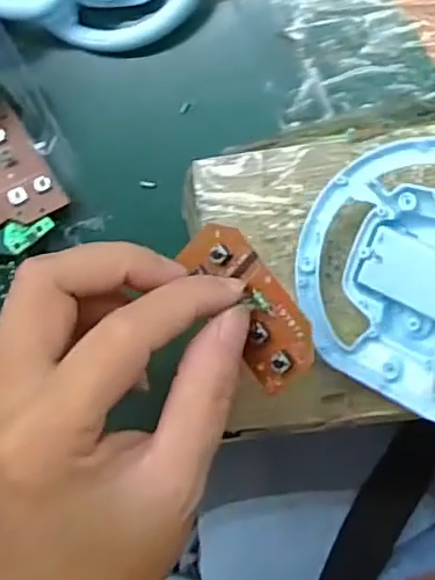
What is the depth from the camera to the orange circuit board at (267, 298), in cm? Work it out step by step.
Opposite edges: (201, 228), (298, 372)
True span parallel to the image plane ≈ 5.9 cm
Span in pixels = √((298 - 201)² + (372 - 228)²) = 174 px
Focal length ≈ 660 px
Depth = focal length · true span / span in pixels = 660 · 5.9 / 174 = 22.4 cm
